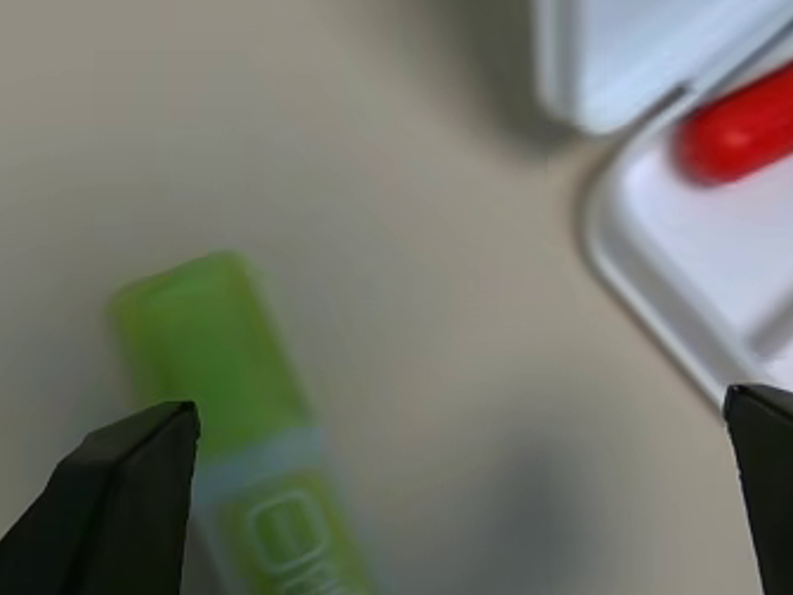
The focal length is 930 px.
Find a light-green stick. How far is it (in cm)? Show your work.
Location: (277, 532)
Edge pixels: (215, 561), (341, 507)
Span in the image = sqrt((341 - 215)**2 + (561 - 507)**2) = 137 px
True span ~ 2.3 cm
Depth = focal length * true span / span in the image = 930 * 2.3 / 137 = 15.6 cm
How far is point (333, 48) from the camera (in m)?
0.184
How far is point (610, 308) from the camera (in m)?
0.183
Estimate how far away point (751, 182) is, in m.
0.194
